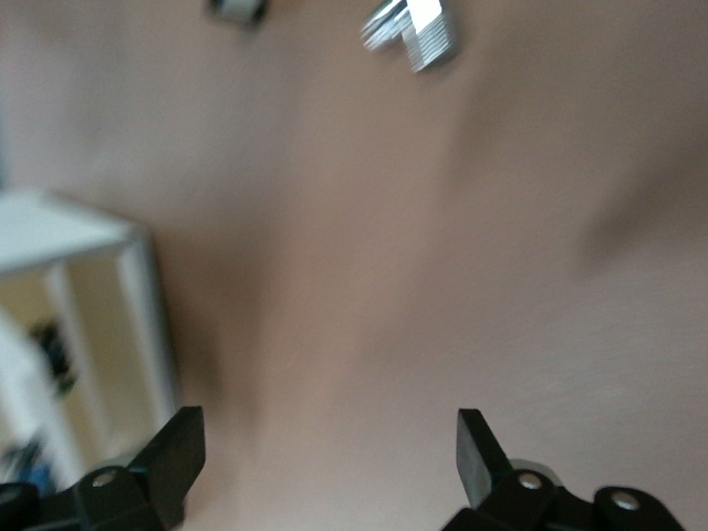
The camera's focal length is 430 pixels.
Could you estimate how far the spot at pixel column 438, row 145 is from the camera?
[A] 13.9 inches
[B] 5.5 inches
[C] 22.0 inches
[D] 8.8 inches
D
The spot at pixel column 95, row 492 vs the spot at pixel column 645, row 334, which is nearer the lens?
[A] the spot at pixel column 645, row 334
[B] the spot at pixel column 95, row 492
B
In this picture, how far from the camera is the spot at pixel column 316, row 70?
[A] 21.2 inches
[B] 10.2 inches
B
what is distance of the spot at pixel column 414, row 373 to the camera
[A] 5.2 inches
[B] 2.5 inches
[C] 10.8 inches
[D] 22.5 inches
C
What is the depth separation between the spot at pixel column 548, row 228 and the spot at pixel column 163, row 166, the farther of the two?
[A] 3.8 inches
[B] 5.5 inches
[C] 8.1 inches
C
What's the 3D distance the spot at pixel column 414, row 373 to the spot at pixel column 95, row 492?
[A] 7.9 inches
[B] 11.5 inches
A
